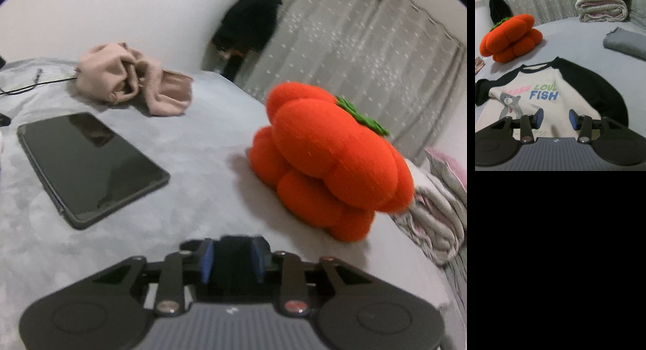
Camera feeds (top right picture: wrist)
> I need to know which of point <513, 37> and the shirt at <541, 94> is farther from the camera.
point <513, 37>
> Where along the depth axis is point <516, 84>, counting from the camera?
roughly 29 cm
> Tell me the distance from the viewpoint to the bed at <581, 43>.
roughly 40 cm
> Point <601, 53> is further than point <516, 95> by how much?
roughly 6 cm
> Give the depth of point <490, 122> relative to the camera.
roughly 21 cm
